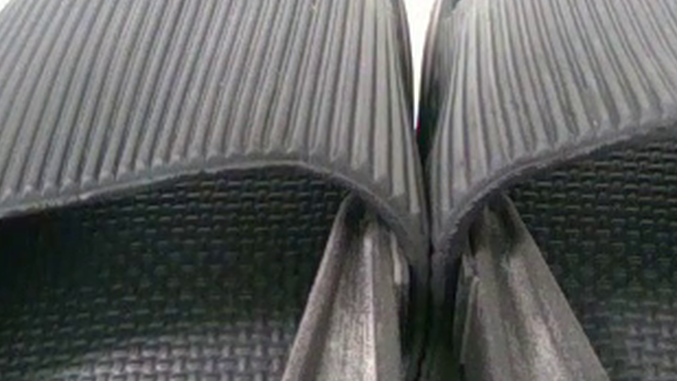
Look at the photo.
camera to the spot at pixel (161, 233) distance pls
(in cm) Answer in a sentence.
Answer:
Looking through the camera, the spot at pixel (161, 233) is about 12.3 centimeters away.
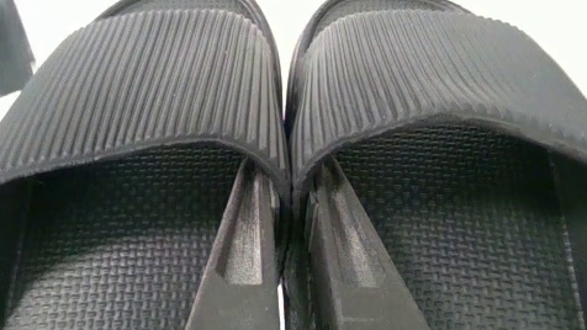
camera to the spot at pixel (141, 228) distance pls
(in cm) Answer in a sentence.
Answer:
Looking through the camera, the spot at pixel (141, 228) is about 11.0 centimeters away.
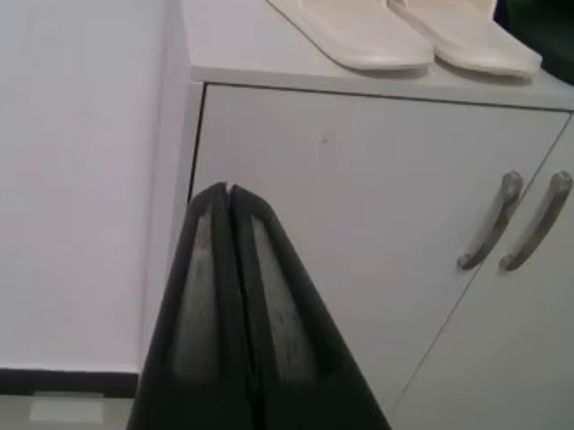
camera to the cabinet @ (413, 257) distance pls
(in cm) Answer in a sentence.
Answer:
Looking through the camera, the cabinet @ (413, 257) is about 43.3 centimeters away.
